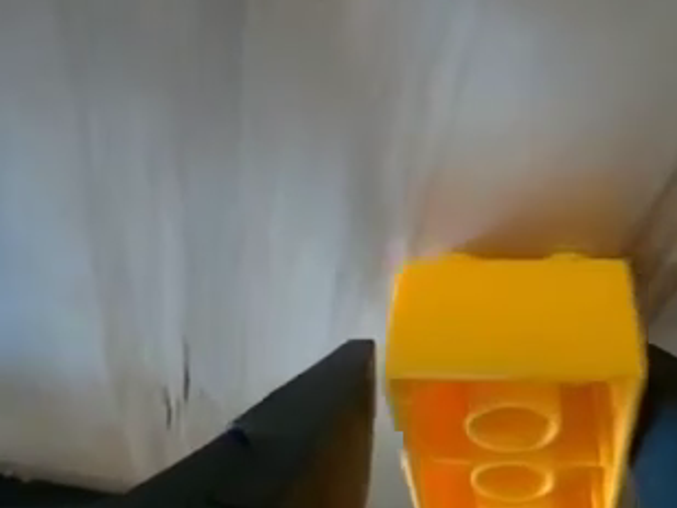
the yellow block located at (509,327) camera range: 9 cm.
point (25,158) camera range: 11 cm.
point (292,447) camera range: 7 cm.
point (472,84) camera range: 8 cm.
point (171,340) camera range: 13 cm.
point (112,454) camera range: 17 cm.
